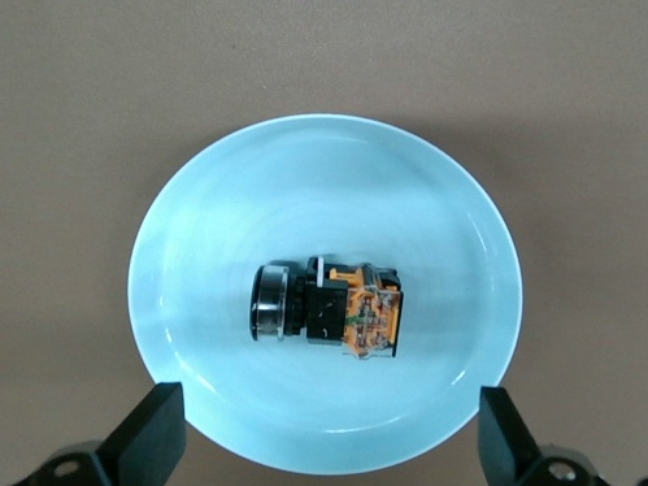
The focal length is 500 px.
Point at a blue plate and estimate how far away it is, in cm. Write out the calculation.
Pixel: (342, 187)
Endpoints: (129, 294), (521, 294)
Apparent span = 521 − 129 = 392 px
Physical span ≈ 18.4 cm
Distance from the camera = focal length × physical span ÷ apparent span = 500 × 18.4 ÷ 392 = 23.5 cm
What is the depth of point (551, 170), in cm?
24.0
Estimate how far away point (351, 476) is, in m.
0.284
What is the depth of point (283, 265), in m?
0.248
